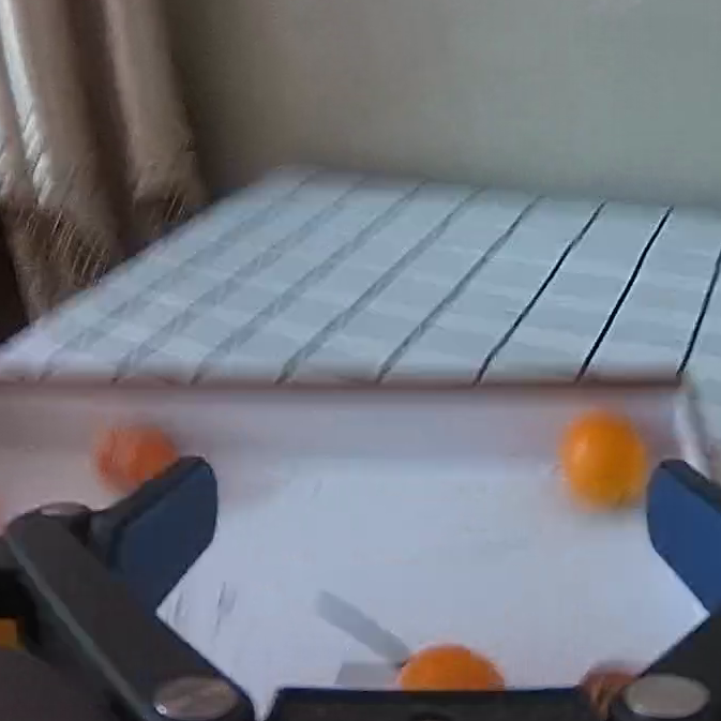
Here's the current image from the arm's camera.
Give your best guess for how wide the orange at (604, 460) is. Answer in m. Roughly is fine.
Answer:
0.03 metres
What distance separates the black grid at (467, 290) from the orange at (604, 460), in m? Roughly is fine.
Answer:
0.19 metres
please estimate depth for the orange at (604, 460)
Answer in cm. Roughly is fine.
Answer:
28 centimetres
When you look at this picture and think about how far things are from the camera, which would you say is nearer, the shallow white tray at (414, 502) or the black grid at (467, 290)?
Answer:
The shallow white tray
